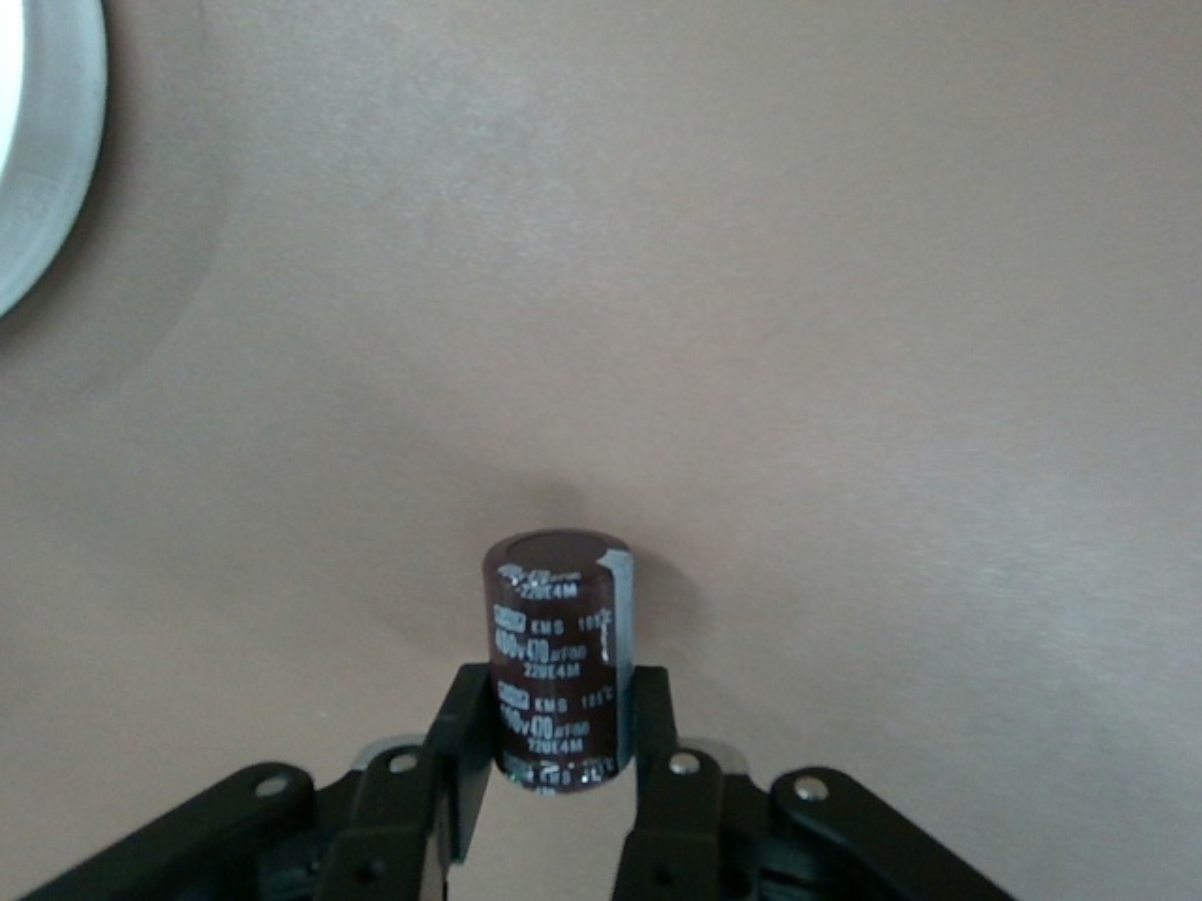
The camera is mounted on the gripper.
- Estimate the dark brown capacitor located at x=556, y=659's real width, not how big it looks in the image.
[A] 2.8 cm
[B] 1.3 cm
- A
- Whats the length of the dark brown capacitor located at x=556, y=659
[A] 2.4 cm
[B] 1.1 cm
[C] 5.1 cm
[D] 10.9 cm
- C
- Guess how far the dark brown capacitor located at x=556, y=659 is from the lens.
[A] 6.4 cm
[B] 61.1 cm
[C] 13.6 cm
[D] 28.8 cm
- C
